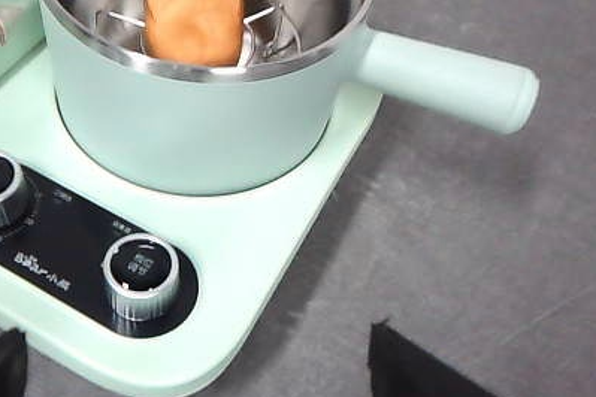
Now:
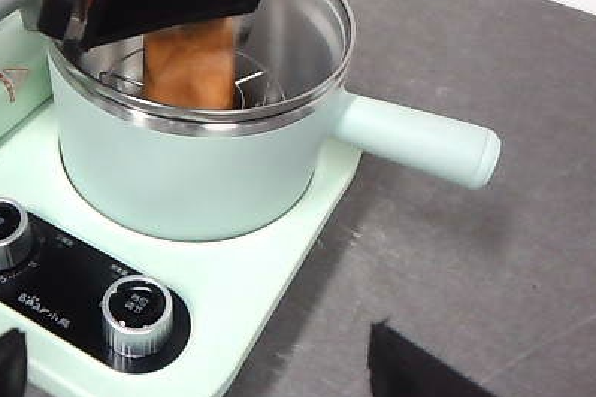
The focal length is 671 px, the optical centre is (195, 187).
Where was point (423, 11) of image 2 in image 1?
out of view
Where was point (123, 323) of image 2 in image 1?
[126, 285]
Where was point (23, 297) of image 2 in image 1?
[19, 258]
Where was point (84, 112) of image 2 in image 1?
[80, 56]
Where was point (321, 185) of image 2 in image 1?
[338, 132]
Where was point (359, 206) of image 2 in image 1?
[377, 154]
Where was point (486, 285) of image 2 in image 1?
[511, 237]
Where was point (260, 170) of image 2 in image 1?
[273, 120]
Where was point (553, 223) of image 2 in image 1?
[584, 169]
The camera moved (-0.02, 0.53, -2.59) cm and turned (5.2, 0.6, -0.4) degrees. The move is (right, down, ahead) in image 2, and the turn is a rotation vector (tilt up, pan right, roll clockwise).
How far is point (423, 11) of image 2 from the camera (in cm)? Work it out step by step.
In image 1: out of view, so can't triangulate
Depth ≈ 61.4 cm
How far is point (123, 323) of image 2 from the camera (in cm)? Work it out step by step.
In image 1: (126, 285)
Lens distortion: small
Corrected for the turn = (126, 285) rotated by (-5.2, -0.6, 0.4) degrees = (117, 348)
Shift in y = 348 − 323 = 25 px
Pixels from centre = 348 − 187 = 161 px
Depth = (focal length × move down − pixels from centre × move ahead) ÷ shift = (671 × 0.53 − 161 × (-2.59)) ÷ 25 = (355.63 − (-416.99)) ÷ 25 = 772.62 ÷ 25 = 30.9 cm
